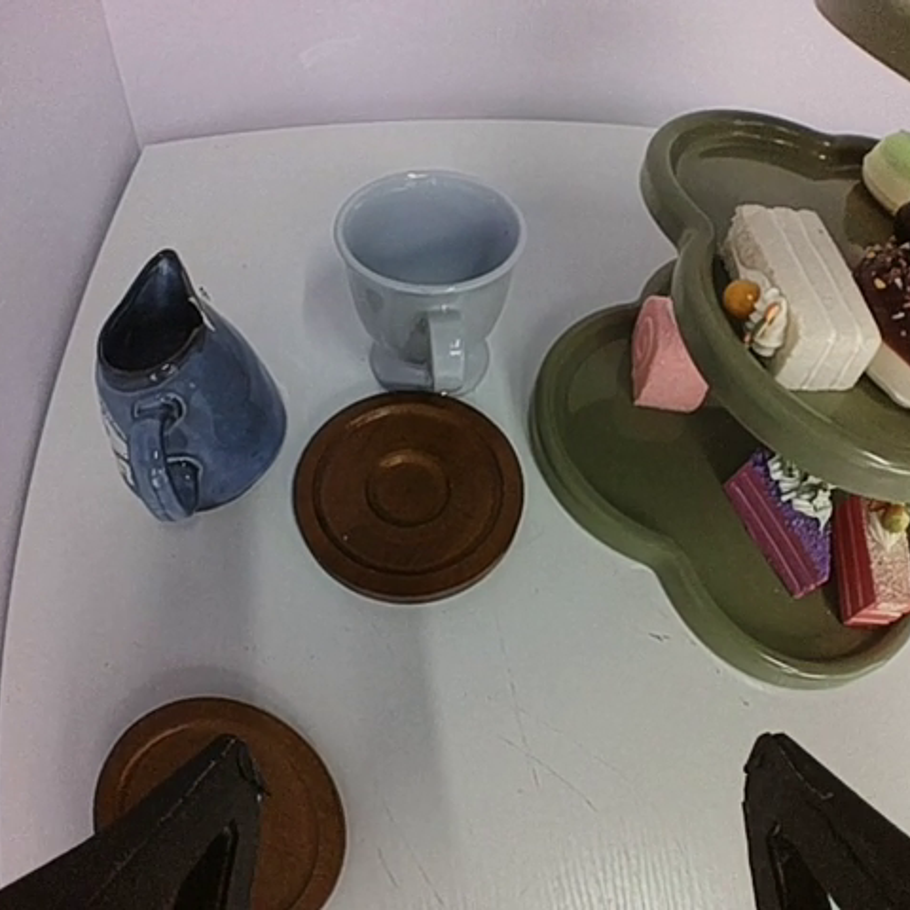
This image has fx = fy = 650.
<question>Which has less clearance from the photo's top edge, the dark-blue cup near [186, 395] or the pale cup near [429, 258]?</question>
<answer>The pale cup.</answer>
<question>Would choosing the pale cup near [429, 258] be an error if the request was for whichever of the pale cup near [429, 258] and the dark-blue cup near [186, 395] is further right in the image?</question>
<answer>No.</answer>
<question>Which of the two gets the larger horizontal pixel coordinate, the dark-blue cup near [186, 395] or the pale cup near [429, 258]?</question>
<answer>The pale cup.</answer>
